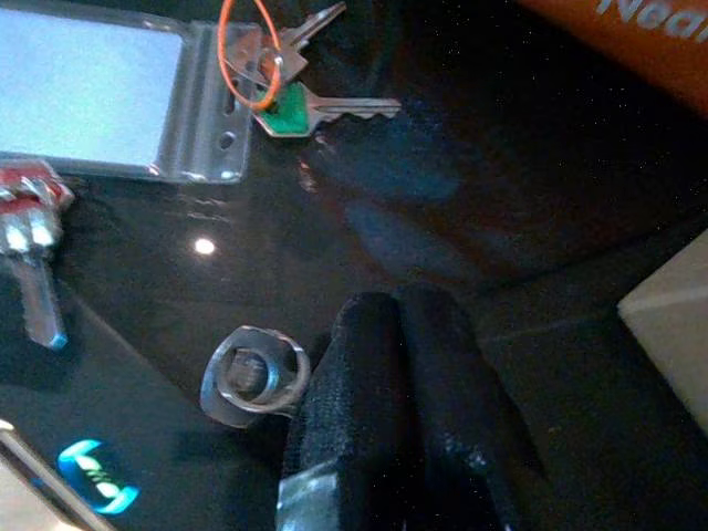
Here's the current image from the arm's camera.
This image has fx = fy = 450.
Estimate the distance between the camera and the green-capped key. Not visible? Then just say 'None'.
From the lens, the green-capped key is about 5.5 inches away.
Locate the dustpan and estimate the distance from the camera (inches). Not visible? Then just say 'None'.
None
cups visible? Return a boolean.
false
